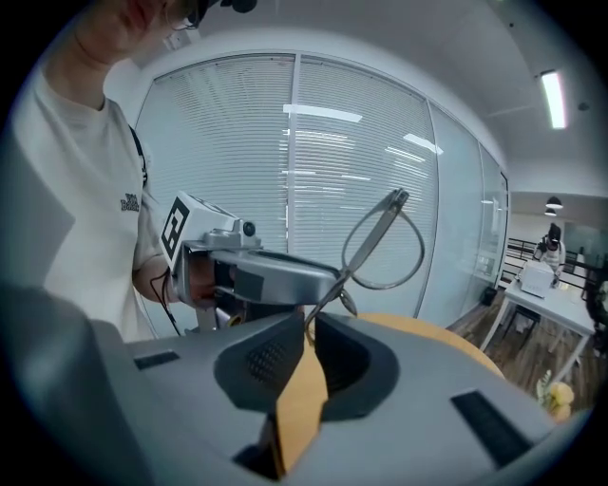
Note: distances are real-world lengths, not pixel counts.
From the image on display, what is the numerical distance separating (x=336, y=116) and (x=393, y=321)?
1.193 metres

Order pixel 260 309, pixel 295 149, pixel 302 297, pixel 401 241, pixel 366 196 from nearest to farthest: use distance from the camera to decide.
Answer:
pixel 302 297 < pixel 260 309 < pixel 295 149 < pixel 366 196 < pixel 401 241

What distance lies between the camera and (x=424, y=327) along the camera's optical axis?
569 millimetres

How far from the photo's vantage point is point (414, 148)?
754mm

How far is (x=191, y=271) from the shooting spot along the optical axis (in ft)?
0.324

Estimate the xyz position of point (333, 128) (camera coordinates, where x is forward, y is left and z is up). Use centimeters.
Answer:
(66.0, -13.4, 61.6)

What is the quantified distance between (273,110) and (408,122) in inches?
35.89

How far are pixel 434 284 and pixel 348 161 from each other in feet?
4.083

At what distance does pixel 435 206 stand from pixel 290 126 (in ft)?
3.695

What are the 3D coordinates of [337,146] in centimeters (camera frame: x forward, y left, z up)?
(68.1, -15.2, 50.7)

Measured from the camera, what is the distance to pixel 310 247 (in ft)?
2.452

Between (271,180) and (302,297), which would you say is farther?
(271,180)

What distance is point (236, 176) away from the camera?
633 millimetres

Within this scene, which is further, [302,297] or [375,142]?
[375,142]

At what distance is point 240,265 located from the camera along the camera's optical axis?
9.5 cm

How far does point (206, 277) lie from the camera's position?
10.9cm

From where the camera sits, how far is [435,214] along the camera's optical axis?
2.844ft
